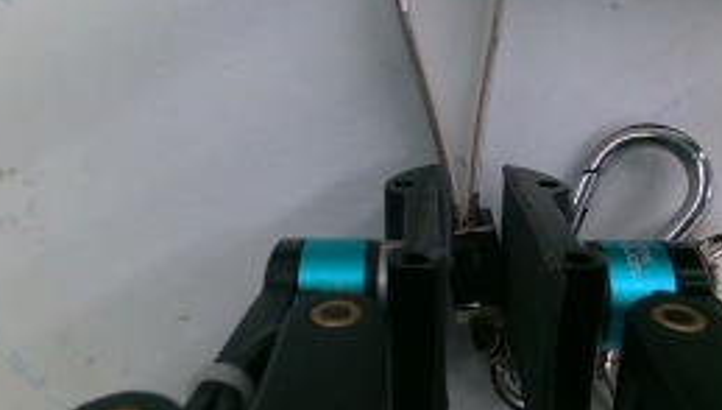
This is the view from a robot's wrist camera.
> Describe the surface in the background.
It is a plain, pale grey-white surface with a few faint marks.
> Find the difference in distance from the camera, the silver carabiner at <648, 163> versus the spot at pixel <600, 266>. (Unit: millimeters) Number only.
41
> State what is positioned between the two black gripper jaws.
a black binder clip
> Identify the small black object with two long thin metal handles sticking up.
It is a black binder clip.
